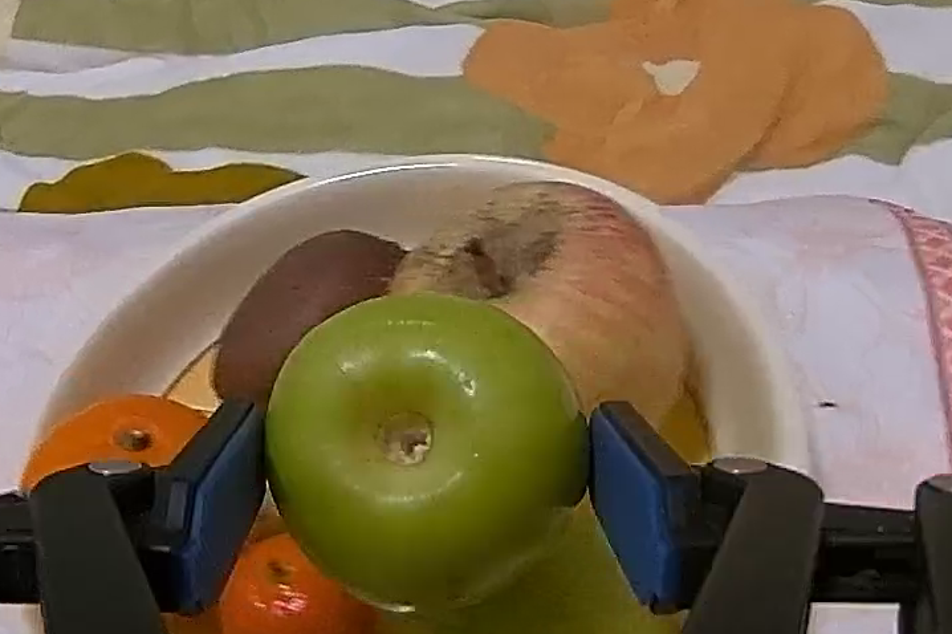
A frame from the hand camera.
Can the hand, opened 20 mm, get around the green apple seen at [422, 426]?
No

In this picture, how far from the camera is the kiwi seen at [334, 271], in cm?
About 26.4 cm

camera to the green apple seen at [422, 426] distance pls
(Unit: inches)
About 5.2 in

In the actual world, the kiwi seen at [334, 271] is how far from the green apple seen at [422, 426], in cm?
About 13.5 cm

